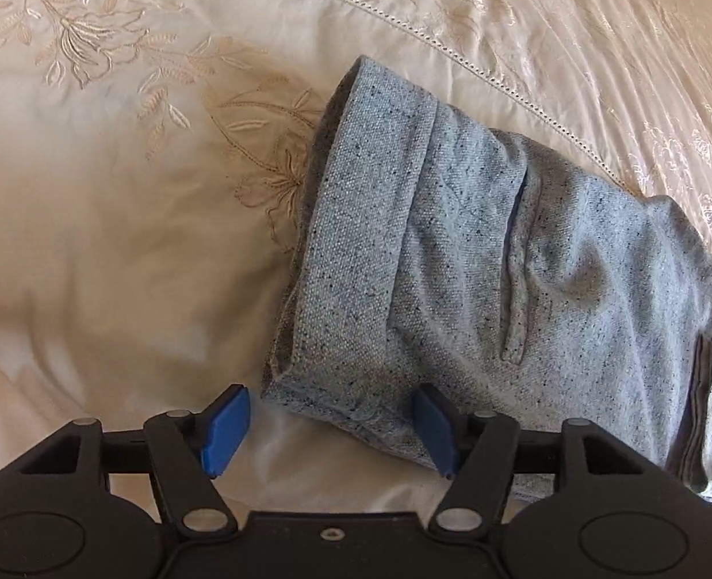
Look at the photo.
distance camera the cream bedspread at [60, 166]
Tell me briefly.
The camera is 0.144 m from the cream bedspread at [60, 166].
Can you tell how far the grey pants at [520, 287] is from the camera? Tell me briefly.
Depth: 0.191 m.
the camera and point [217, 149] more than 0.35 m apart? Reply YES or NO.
NO
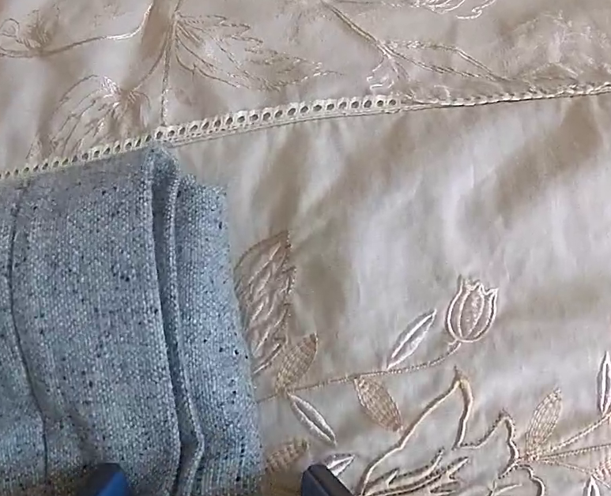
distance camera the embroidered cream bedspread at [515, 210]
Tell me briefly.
The camera is 0.183 m from the embroidered cream bedspread at [515, 210].
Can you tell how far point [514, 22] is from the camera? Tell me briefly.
Depth: 0.236 m.
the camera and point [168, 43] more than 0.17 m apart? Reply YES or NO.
YES
